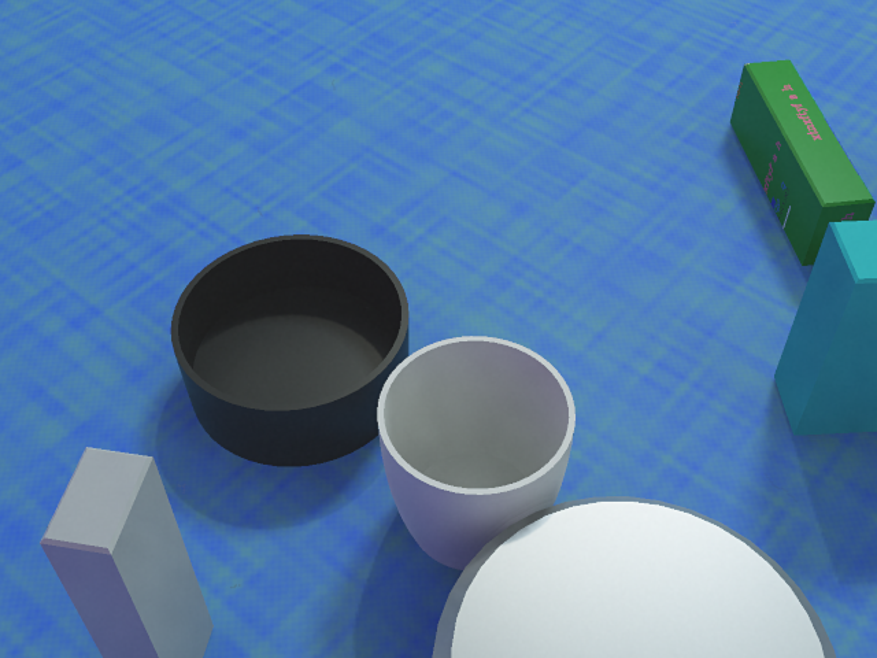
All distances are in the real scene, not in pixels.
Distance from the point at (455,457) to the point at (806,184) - 0.142 m
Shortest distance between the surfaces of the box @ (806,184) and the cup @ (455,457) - 0.118 m
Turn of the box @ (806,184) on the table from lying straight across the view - 82°
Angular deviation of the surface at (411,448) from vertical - 11°
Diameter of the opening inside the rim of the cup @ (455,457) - 0.043 m
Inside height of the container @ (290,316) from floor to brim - 0.020 m
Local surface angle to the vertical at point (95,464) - 90°
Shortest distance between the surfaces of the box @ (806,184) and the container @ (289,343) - 0.131 m
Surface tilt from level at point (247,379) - 0°
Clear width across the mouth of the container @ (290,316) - 0.061 m
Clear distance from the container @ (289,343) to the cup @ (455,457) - 0.013 m
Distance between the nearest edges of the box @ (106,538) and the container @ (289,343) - 0.048 m
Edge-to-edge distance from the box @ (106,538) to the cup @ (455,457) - 0.049 m
